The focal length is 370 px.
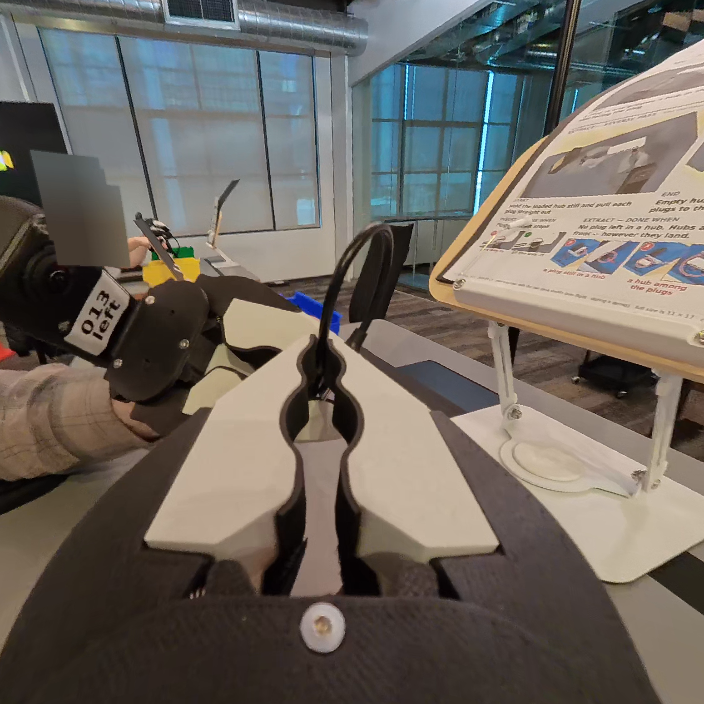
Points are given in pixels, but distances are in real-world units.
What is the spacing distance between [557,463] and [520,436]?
5.5 centimetres

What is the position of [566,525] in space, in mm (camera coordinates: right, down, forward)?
(175, 146, 310)

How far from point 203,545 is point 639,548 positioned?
35.6 centimetres

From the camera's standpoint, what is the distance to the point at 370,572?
0.27 meters

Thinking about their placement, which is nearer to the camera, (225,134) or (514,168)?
(514,168)

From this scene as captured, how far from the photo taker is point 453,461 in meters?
0.08

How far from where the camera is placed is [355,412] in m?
0.10

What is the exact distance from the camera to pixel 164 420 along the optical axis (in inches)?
6.85

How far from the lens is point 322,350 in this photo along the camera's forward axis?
13.0cm

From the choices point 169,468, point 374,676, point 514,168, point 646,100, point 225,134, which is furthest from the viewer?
point 225,134

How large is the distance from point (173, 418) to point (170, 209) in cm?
528.6

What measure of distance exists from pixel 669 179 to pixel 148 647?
0.41 m

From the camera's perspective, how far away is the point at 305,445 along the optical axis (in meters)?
0.42

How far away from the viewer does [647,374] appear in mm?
2173

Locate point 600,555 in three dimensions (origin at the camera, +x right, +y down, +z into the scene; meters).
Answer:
(0.185, 0.156, 0.284)

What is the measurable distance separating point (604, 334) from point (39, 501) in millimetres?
512

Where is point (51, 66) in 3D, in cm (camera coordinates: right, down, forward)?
(-311.9, -290.2, 371.3)

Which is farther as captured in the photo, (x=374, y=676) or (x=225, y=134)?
(x=225, y=134)

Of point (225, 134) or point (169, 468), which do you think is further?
point (225, 134)

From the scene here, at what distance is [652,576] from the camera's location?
27.2 cm

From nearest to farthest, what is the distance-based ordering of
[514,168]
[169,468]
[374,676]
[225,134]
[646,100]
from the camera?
[374,676]
[169,468]
[646,100]
[514,168]
[225,134]

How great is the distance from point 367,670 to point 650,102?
1.642 ft

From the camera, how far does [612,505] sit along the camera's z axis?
1.090 ft
